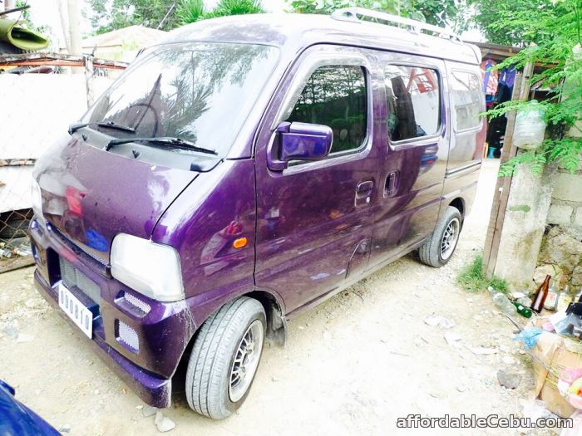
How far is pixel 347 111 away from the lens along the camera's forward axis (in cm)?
265

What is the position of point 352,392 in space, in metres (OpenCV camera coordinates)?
(0.40, 1.12, 2.64)

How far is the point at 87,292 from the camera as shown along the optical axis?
2.26 metres

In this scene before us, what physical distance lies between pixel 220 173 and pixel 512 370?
251 cm

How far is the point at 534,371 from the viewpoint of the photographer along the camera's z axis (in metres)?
2.85

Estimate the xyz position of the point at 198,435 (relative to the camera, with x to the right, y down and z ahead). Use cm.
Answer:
(-51, 119, 225)

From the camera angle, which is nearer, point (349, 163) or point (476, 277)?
point (349, 163)

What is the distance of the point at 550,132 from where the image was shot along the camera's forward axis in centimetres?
348

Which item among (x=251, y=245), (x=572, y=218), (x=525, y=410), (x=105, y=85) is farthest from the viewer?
(x=105, y=85)

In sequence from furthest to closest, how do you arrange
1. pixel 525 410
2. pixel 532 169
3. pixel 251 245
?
pixel 532 169 → pixel 525 410 → pixel 251 245

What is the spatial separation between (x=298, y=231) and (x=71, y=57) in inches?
124

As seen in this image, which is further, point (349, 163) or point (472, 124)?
point (472, 124)

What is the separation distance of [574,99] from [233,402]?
3.13 m

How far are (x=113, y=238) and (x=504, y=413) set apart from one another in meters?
2.52

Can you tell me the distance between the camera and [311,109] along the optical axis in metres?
2.43

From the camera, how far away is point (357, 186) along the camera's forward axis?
8.96 ft

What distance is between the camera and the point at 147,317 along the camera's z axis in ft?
6.08

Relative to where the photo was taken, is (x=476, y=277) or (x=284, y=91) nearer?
(x=284, y=91)

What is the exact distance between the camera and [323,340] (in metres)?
3.13

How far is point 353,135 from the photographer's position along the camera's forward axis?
2.69 metres

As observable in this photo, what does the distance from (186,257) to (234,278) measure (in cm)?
35

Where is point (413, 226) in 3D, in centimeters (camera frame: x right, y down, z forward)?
(108, 7, 364)

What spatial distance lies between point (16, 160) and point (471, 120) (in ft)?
14.7
